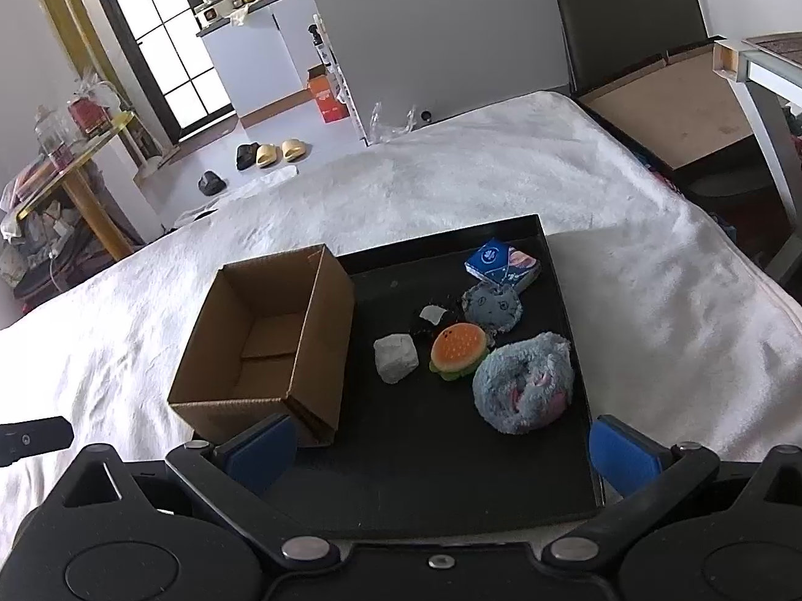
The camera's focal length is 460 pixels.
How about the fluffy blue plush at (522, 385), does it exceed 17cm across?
No.
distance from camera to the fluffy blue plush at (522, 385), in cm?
Depth: 34.5cm.
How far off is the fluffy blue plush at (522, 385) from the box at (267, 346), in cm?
Around 30.1cm.
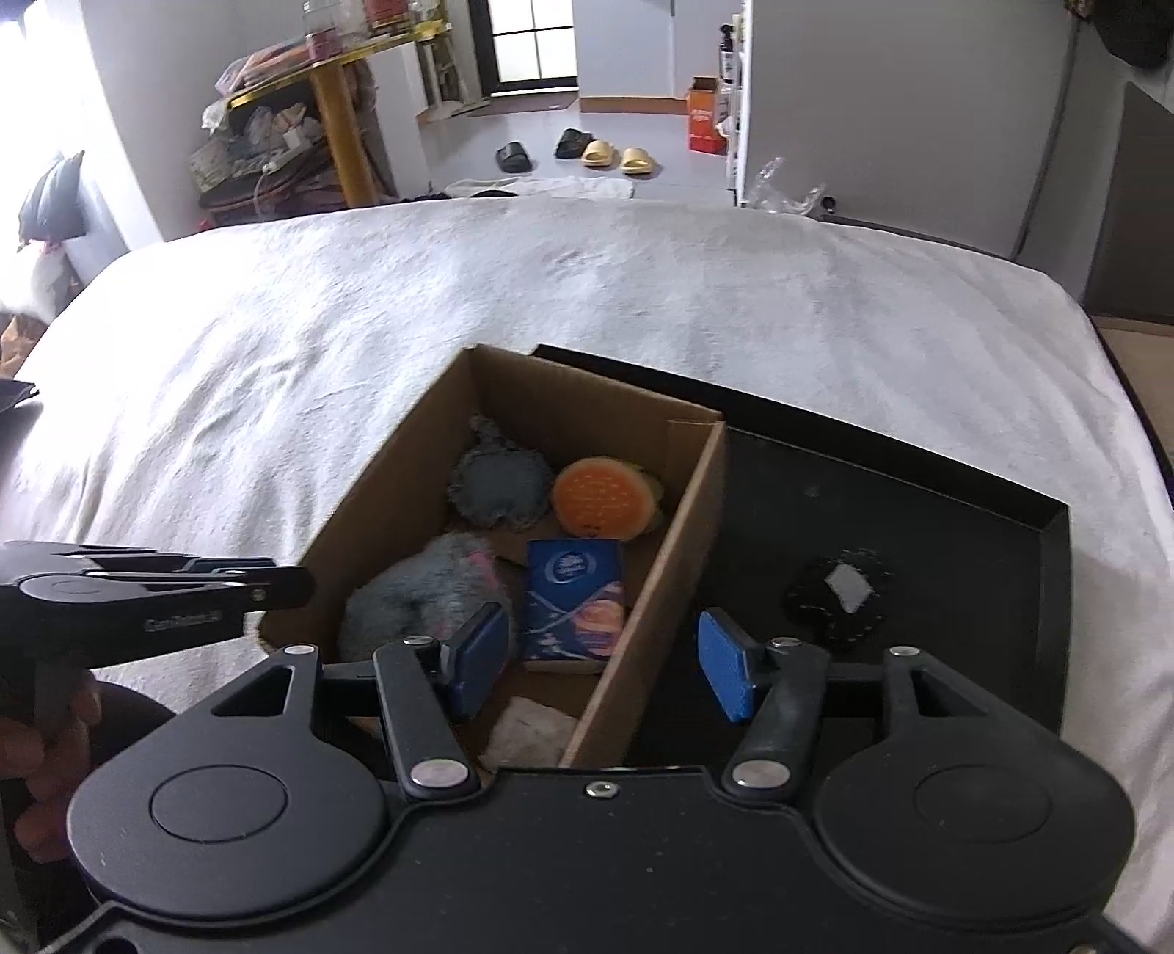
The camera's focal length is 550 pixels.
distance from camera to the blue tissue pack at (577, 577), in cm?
Depth: 26.4cm.
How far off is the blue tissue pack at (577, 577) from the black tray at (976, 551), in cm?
Around 24.8cm.
